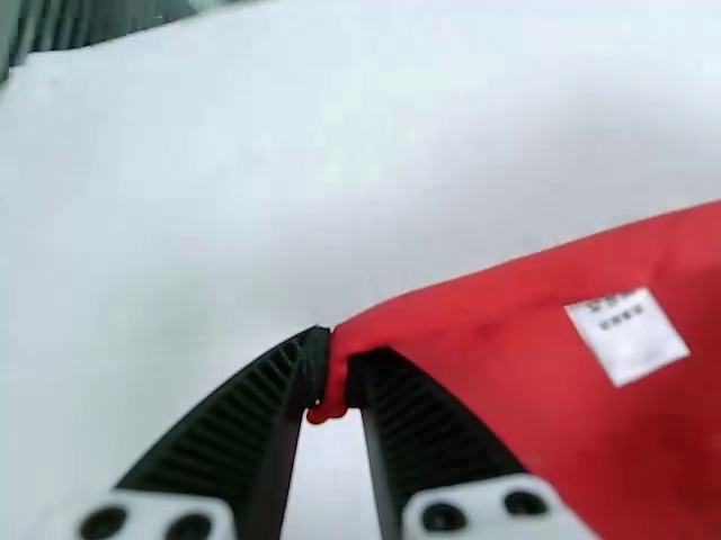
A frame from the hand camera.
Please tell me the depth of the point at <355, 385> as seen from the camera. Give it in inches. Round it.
Around 5 inches
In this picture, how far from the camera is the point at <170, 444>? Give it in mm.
Around 91 millimeters
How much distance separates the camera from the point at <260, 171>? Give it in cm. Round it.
Around 40 centimeters
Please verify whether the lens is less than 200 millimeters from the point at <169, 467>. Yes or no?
Yes
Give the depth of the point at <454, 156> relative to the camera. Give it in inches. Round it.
Around 14 inches
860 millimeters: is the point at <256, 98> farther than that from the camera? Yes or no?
No
